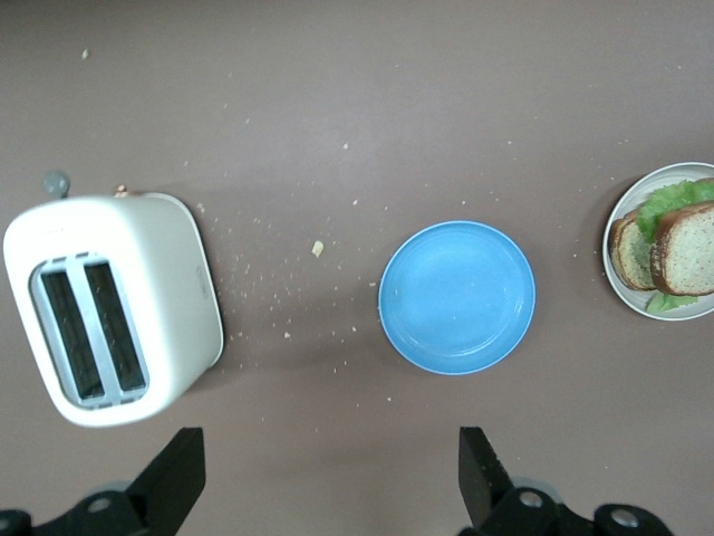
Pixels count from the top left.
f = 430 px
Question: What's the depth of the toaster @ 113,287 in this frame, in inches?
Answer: 16.7 in

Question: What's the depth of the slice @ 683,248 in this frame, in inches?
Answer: 18.9 in

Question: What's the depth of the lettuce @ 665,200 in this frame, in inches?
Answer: 20.6 in

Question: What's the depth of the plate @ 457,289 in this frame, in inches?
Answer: 22.0 in

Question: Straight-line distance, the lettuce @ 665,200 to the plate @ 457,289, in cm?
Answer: 27.3 cm

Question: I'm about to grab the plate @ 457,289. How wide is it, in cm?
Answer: 19.8 cm

